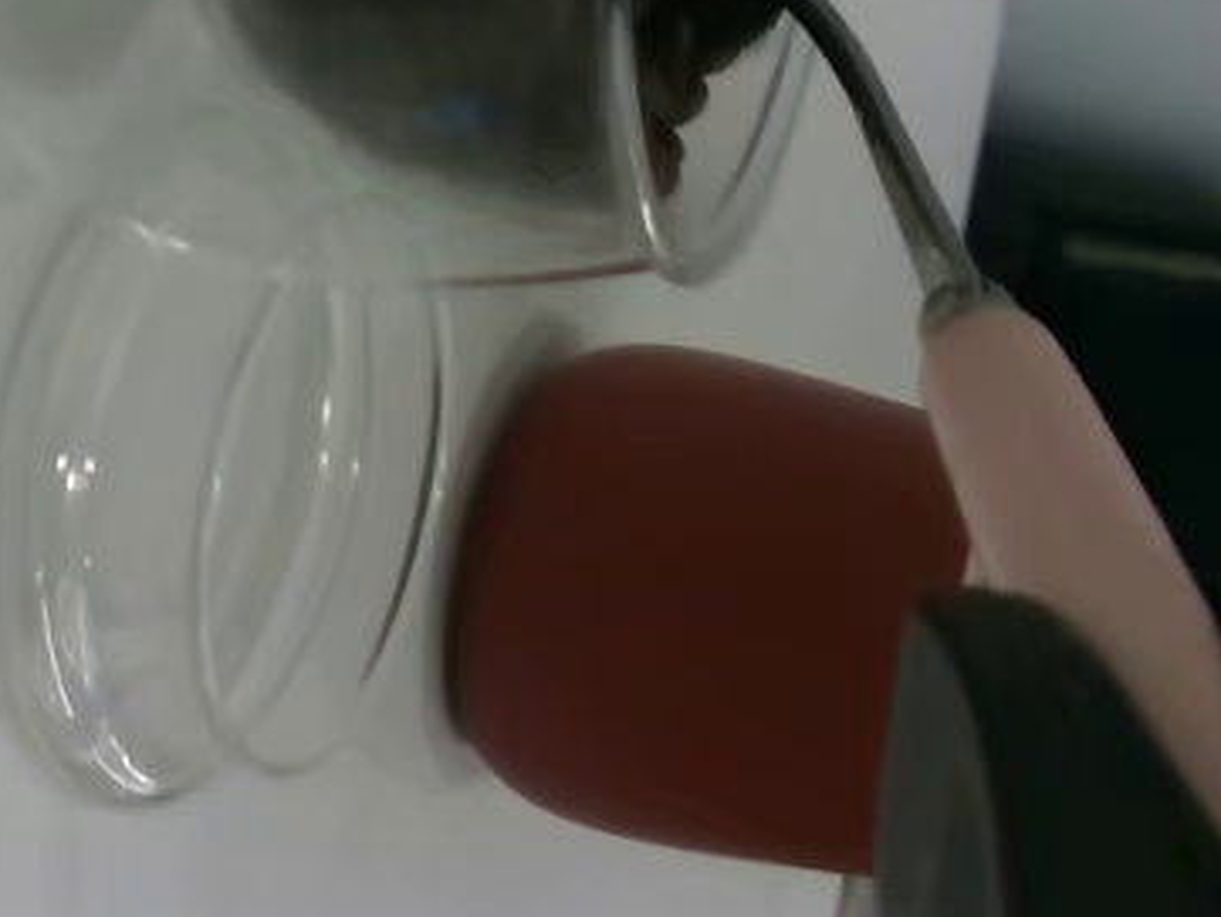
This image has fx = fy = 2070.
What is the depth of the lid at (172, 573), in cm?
28.0
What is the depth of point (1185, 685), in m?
0.112
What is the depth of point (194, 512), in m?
0.286
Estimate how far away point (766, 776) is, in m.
0.354
